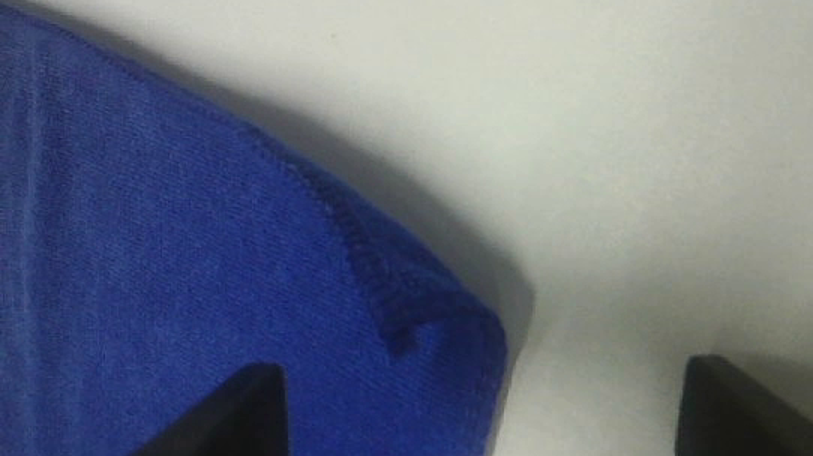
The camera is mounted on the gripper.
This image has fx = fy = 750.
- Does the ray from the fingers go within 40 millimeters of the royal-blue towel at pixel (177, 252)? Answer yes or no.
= no
